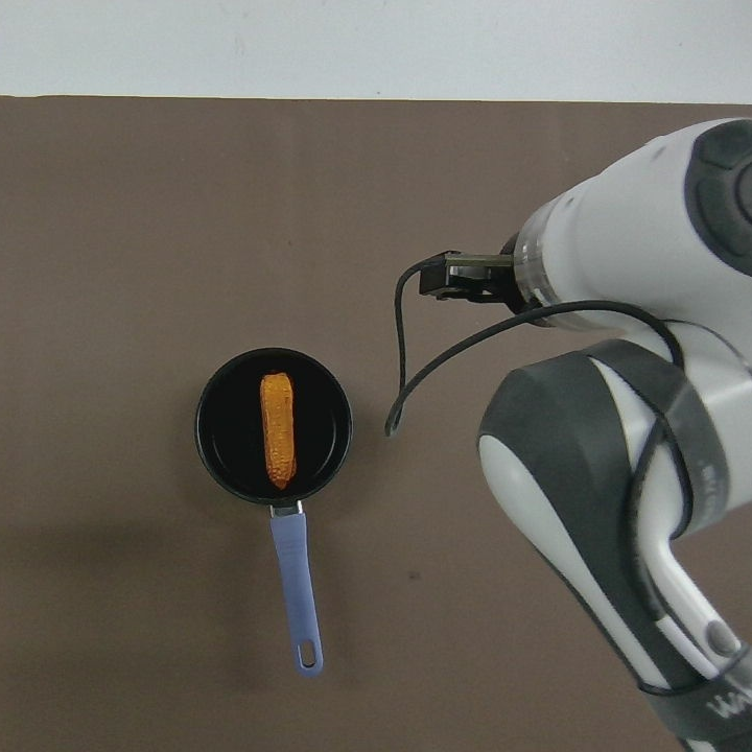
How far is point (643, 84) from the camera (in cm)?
94.0
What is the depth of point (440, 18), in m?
0.959
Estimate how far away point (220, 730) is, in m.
0.822
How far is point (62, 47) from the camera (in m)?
0.939
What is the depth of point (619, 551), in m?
0.311
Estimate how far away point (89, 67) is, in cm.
93.7
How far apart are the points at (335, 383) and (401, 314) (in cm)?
13.3
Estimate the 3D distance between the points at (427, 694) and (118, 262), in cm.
63.6
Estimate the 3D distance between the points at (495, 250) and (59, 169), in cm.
56.6
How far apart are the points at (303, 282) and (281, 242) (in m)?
0.058
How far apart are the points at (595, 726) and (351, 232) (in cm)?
65.4
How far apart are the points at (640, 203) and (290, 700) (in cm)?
69.8
